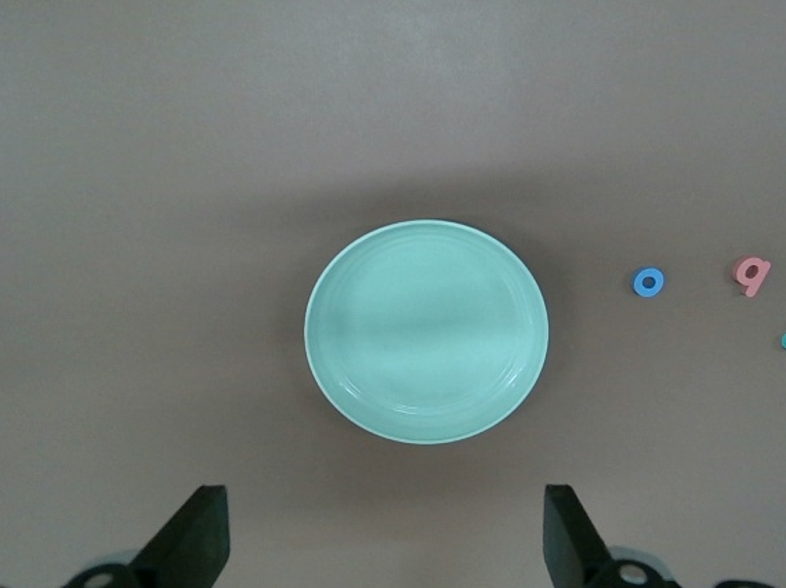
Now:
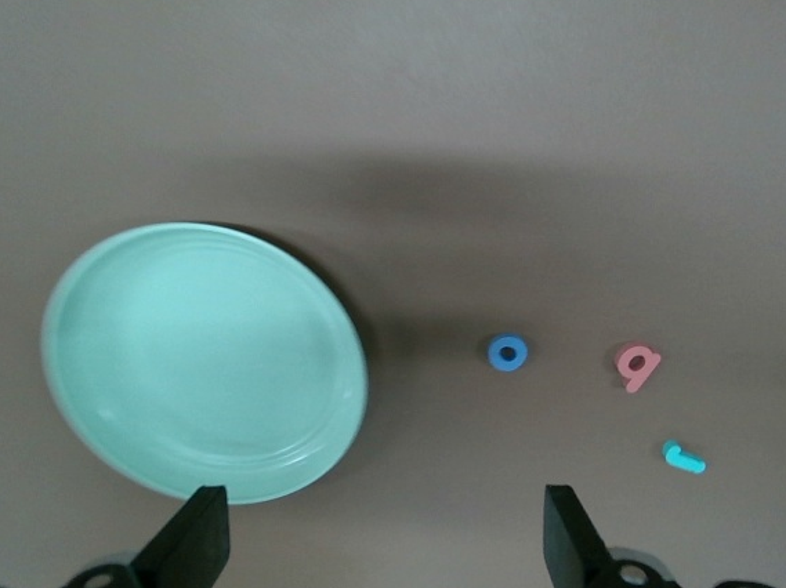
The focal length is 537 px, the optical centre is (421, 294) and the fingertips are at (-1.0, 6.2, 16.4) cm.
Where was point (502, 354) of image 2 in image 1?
[644, 283]
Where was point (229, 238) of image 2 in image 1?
[431, 229]
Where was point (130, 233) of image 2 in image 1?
[365, 236]
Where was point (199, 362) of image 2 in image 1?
[411, 331]
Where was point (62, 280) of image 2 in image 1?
[316, 284]
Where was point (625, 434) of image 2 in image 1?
[749, 332]
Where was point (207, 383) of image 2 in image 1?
[417, 348]
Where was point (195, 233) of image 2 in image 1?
[407, 230]
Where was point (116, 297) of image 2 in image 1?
[348, 290]
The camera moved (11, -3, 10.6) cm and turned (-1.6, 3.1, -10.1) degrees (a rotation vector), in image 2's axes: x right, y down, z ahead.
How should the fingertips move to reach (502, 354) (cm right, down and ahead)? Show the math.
Match in image 1: (644, 283)
Lens distortion: small
Without the rotation = (644, 283) rotated by (1.6, -3.1, 10.1) degrees = (611, 304)
Parallax in x = 611 - 502 = 109 px
Pixels from centre = 611 - 421 = 190 px
Depth = (focal length * move right - pixels from centre * move ahead) / parallax = (537 * 11 - 190 * 10.6) / 109 = (5907 - 2014) / 109 = 3893 / 109 = 35.7 cm
Right of the camera = (x - centre x) * depth / focal length = (502 - 421) * 35.7 / 537 = 5.4 cm
Down from the camera = (y - centre y) * depth / focal length = (354 - 294) * 35.7 / 537 = 4.0 cm
From the fingertips = (right, down, depth) - fingertips = (5.4, 4.0, 35.7) - (-1.0, 6.2, 16.4) = (6.4, -2.2, 19.3) cm
If I closed now, would that point be between the fingertips? no
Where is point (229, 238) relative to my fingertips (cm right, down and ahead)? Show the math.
Match in image 1: (431, 229)
Lens distortion: small
Without the rotation = (431, 229) rotated by (1.6, -3.1, 10.1) degrees = (415, 214)
Parallax in x = 415 - 229 = 186 px
Pixels from centre = 415 - 421 = -6 px
Depth = (focal length * move right - pixels from centre * move ahead) / parallax = (537 * 11 - (-6) * 10.6) / 186 = (5907 - (-63.6)) / 186 = 5970.6 / 186 = 32.1 cm
Right of the camera = (x - centre x) * depth / focal length = (229 - 421) * 32.1 / 537 = -11.5 cm
Down from the camera = (y - centre y) * depth / focal length = (238 - 294) * 32.1 / 537 = -3.3 cm
From the fingertips = (right, down, depth) - fingertips = (-11.5, -3.3, 32.1) - (-1.0, 6.2, 16.4) = (-10.5, -9.5, 15.7) cm
If I closed now, would that point be between the fingertips? no
